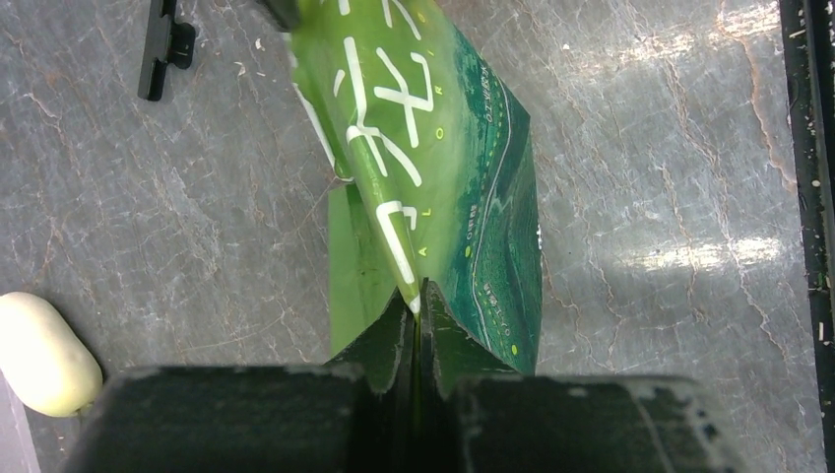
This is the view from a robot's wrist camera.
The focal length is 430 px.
<question>How far left or right of the fingertips is the small black clip near 169,36? (in centimeters) Reply in plain English.</question>
<answer>To line the gripper up with the small black clip near 169,36, it needs to move 20 centimeters to the left.</answer>
<question>What's the distance from my viewpoint to the small black clip near 169,36? (in centimeters) Reply in plain English.</question>
<answer>The range from the camera to the small black clip near 169,36 is 33 centimeters.</answer>
